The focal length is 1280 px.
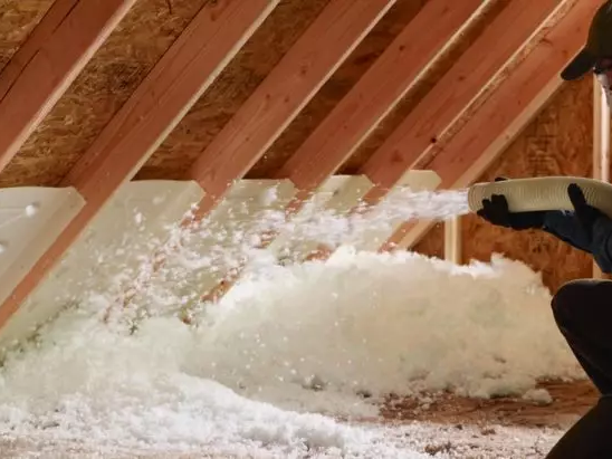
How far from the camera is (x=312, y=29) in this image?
3404 mm

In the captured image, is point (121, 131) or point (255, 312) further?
point (255, 312)

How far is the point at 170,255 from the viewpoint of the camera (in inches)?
156

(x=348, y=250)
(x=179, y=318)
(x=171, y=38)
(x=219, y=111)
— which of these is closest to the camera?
(x=171, y=38)

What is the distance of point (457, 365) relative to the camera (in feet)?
14.7

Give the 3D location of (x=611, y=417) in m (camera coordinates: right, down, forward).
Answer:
(0.50, 0.31, 2.10)

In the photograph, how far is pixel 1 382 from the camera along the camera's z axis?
3835mm

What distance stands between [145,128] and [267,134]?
1.70 ft

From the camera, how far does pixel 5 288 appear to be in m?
3.42

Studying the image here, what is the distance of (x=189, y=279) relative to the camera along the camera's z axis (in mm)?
4235

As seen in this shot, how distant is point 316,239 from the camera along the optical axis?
16.3ft

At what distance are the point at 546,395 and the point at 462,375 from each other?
1.15ft

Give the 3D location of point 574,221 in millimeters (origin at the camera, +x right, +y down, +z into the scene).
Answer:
(443, -13, 2096)

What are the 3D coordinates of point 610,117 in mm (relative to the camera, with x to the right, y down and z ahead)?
(1312, -482, 5469)

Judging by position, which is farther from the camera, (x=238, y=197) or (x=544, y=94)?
(x=544, y=94)

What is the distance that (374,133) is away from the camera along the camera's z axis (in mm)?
4653

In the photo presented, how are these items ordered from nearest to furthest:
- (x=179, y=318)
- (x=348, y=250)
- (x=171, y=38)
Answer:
(x=171, y=38) < (x=179, y=318) < (x=348, y=250)

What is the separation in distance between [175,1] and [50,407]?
1.37 m

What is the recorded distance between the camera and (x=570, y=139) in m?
5.53

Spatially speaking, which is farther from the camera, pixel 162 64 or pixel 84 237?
pixel 84 237

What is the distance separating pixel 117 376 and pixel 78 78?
128 centimetres

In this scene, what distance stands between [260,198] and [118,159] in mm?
1026

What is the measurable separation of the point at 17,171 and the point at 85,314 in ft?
3.36
